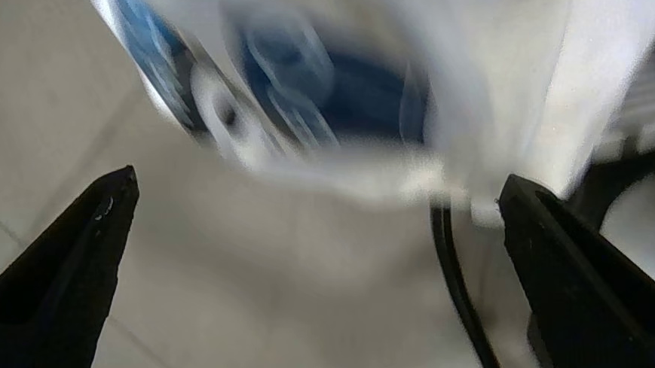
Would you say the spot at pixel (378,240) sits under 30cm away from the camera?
No.
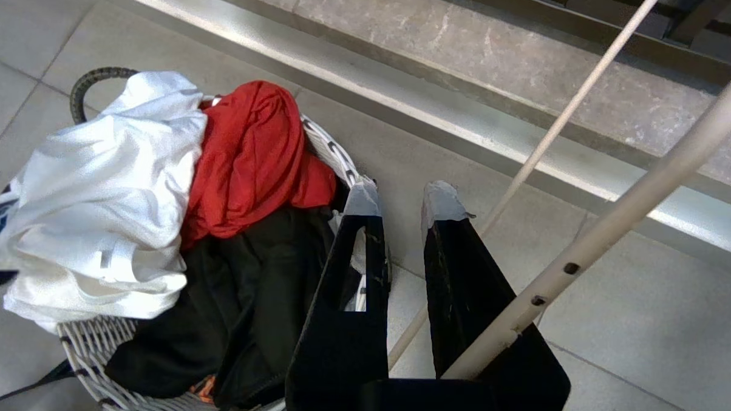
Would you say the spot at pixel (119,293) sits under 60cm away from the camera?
Yes.
